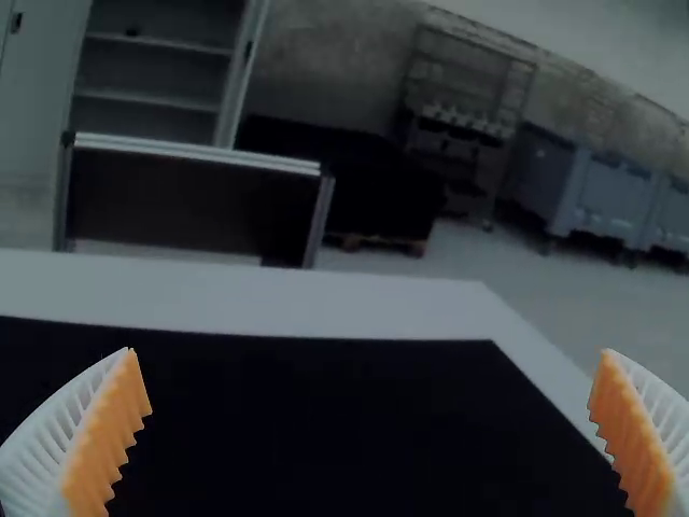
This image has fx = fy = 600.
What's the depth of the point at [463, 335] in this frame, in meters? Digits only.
1.10
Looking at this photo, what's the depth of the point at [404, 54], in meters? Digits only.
4.01
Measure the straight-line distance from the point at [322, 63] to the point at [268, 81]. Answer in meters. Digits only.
0.39
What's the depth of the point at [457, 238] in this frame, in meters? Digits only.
4.28
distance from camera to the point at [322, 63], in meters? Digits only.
3.84
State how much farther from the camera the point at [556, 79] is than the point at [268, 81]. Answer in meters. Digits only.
0.65
